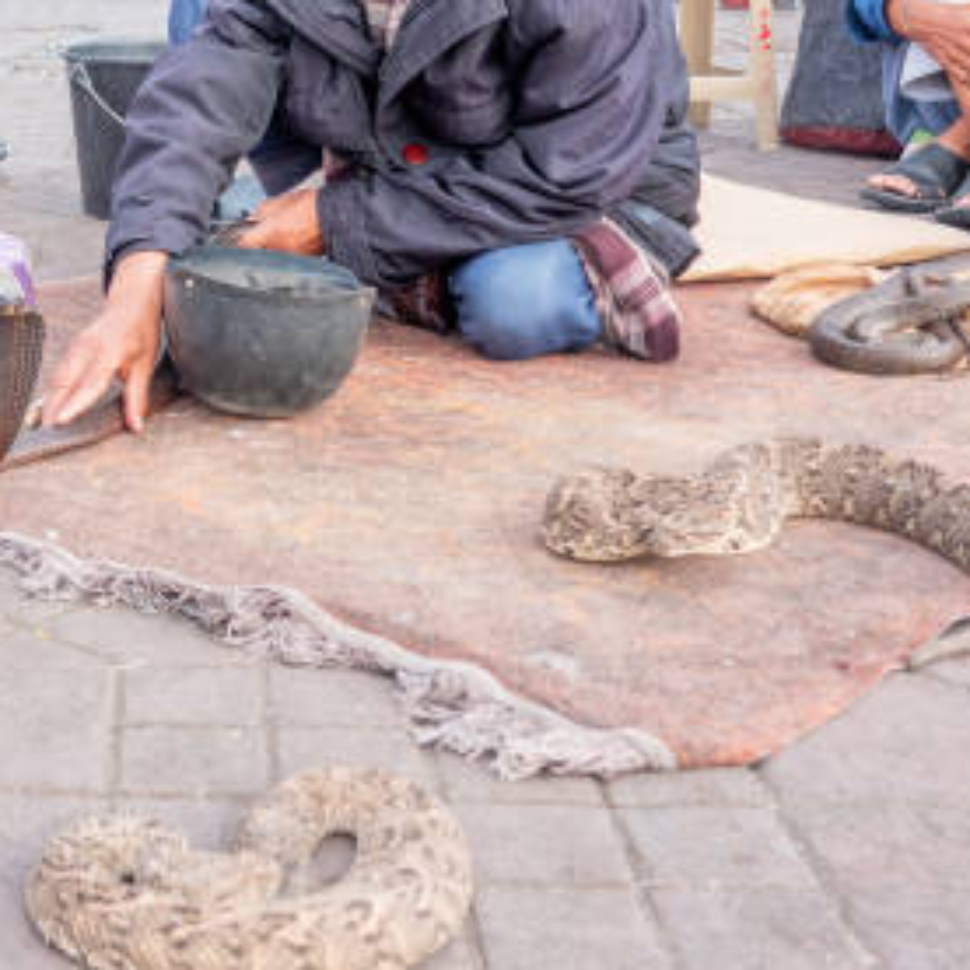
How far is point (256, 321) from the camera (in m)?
2.994
